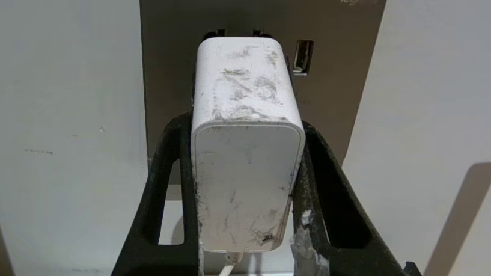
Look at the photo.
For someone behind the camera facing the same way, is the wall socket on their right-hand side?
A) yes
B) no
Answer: A
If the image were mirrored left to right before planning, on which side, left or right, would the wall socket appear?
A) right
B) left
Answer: B
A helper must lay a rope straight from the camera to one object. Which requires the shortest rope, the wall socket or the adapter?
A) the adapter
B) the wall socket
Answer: A
